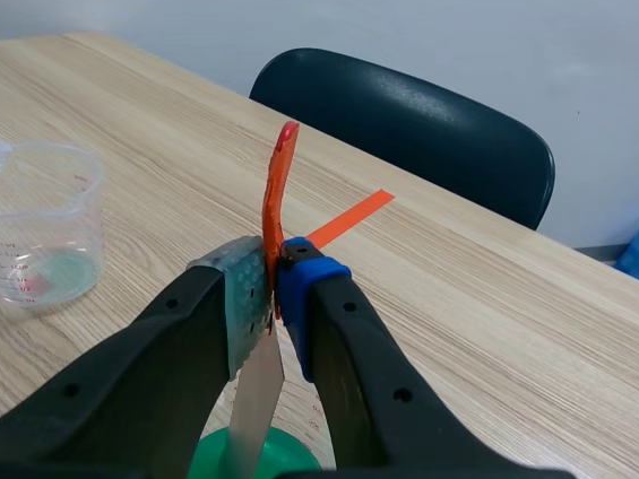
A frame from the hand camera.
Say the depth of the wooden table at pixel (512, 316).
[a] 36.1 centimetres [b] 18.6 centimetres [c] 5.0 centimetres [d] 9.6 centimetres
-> a
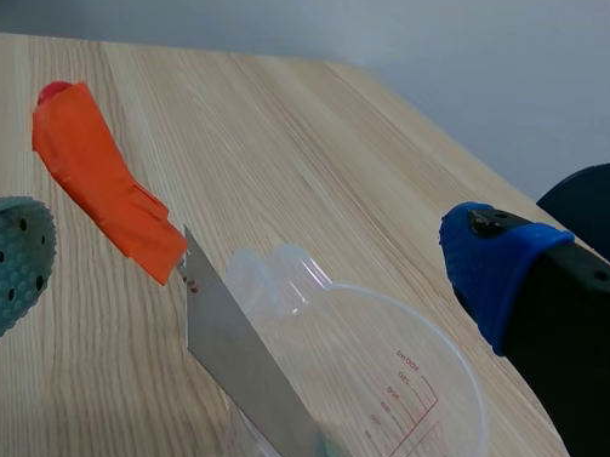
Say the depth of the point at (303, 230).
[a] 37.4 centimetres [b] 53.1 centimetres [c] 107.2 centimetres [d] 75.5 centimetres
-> a
